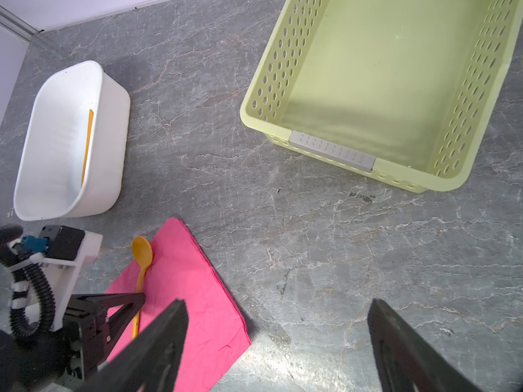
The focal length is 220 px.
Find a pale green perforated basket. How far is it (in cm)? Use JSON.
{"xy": [386, 79], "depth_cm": 28.0}
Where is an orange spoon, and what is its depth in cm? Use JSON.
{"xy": [142, 251], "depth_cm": 32.4}
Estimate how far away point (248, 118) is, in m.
0.232
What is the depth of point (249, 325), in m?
0.272
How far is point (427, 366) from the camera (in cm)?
6.2
